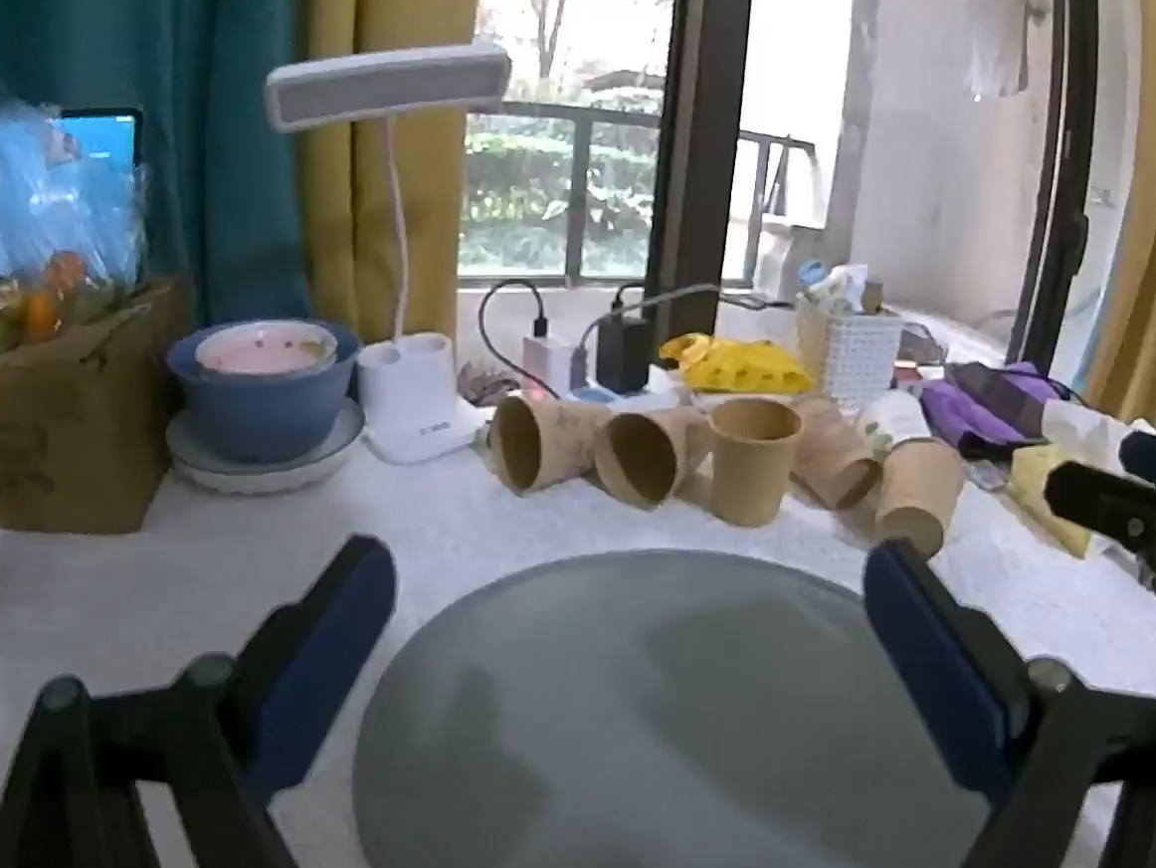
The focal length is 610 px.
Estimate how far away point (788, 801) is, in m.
0.219
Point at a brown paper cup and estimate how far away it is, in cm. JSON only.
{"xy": [758, 456], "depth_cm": 41.6}
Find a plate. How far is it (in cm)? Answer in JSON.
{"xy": [200, 465], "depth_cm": 37.4}
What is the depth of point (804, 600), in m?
0.358
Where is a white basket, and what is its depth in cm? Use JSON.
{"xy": [853, 352], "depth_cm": 61.4}
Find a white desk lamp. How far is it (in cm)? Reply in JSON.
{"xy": [416, 415], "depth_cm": 50.7}
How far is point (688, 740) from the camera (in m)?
0.254
